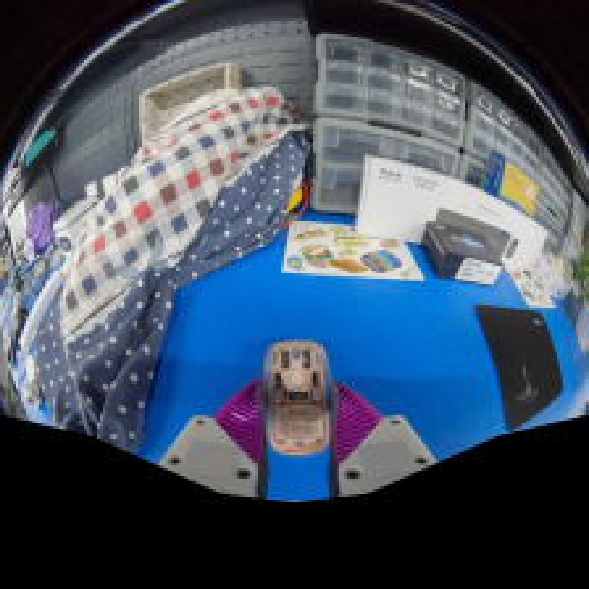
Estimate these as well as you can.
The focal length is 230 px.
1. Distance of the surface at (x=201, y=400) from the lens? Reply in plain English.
The camera sees the surface at (x=201, y=400) at a depth of 18.6 cm.
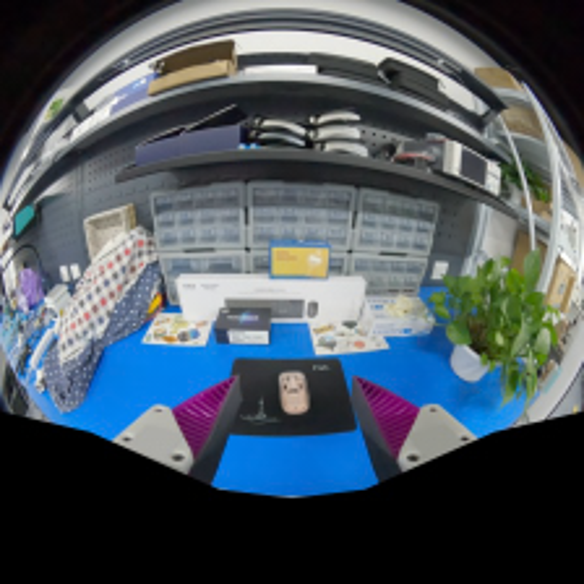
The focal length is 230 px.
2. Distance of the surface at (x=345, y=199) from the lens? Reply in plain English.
The camera sees the surface at (x=345, y=199) at a depth of 56.1 cm.
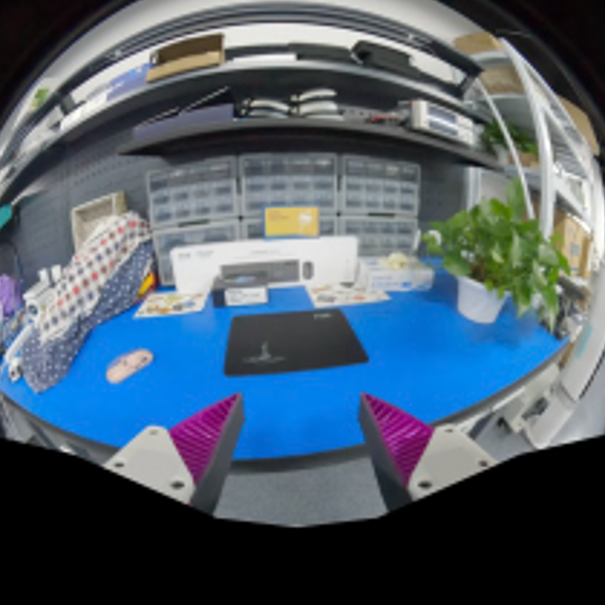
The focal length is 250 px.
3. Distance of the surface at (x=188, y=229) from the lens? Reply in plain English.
The camera sees the surface at (x=188, y=229) at a depth of 68.1 cm.
